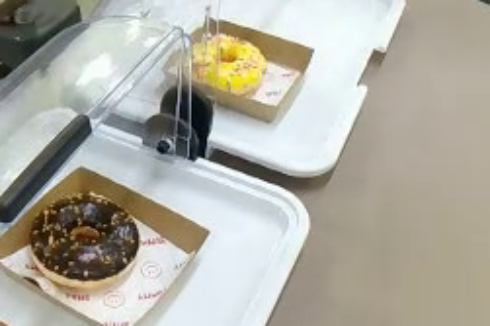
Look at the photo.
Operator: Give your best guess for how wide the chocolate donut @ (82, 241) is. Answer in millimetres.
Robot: It measures about 88 millimetres.
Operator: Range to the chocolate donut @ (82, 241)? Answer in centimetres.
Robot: Somewhere near 58.1 centimetres.
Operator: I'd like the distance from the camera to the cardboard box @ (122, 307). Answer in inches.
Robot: Roughly 22.0 inches from the viewpoint.
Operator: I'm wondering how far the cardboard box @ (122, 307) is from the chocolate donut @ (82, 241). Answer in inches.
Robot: ~2.6 inches
